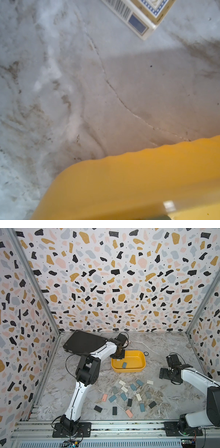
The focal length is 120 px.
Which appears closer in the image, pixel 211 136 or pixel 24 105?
pixel 24 105

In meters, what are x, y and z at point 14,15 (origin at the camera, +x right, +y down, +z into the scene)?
(-0.067, -0.062, 0.082)

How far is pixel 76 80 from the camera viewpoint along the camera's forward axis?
9.3 centimetres

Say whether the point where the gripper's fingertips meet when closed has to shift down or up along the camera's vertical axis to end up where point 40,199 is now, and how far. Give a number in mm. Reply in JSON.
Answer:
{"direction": "down", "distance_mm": 19}

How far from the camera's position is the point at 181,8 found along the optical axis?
10.0 centimetres

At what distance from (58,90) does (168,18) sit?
9.7 centimetres

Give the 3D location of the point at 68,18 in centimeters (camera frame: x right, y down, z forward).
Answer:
(-3.0, -6.1, 8.8)

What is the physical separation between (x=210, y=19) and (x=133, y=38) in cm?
5.9

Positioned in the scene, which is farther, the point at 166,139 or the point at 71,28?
the point at 166,139

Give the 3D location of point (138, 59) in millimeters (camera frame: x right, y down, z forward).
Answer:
(21, -36, 99)

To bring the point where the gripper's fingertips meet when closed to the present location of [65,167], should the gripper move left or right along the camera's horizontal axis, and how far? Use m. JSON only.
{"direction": "left", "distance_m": 0.027}

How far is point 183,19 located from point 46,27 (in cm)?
10.1

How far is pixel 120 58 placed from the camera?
9.7cm

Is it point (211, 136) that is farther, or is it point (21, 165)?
point (211, 136)

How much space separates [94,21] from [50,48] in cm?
3.6

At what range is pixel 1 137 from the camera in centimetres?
8.9

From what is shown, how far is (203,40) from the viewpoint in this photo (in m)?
0.11

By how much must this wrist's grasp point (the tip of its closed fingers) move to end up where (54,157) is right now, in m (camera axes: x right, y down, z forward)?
(-0.036, -0.017, 0.004)

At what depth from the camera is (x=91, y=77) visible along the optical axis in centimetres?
9.5

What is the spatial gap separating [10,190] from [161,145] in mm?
133

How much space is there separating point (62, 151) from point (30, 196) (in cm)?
4.8

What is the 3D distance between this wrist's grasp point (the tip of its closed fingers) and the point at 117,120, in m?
0.05

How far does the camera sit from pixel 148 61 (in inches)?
3.97

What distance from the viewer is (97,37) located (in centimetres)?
9.2

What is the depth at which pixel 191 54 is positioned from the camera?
10.6cm
